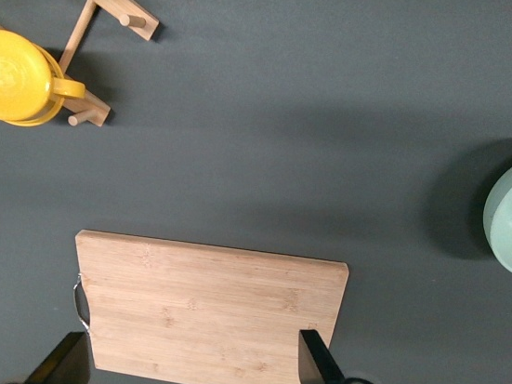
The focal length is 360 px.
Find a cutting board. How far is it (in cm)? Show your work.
Location: (187, 313)
Endpoints: (87, 299), (332, 334)
Span in pixels = √((332 - 87)² + (334 - 299)²) = 247 px
True span ≈ 32.6 cm
Depth = focal length · true span / span in pixels = 360 · 32.6 / 247 = 47.5 cm
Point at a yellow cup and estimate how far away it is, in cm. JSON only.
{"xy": [6, 76], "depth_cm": 27.5}
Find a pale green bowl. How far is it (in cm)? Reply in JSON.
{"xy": [498, 205], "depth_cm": 31.2}
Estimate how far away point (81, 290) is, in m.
0.499
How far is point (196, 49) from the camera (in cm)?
34.3
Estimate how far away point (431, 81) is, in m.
0.325
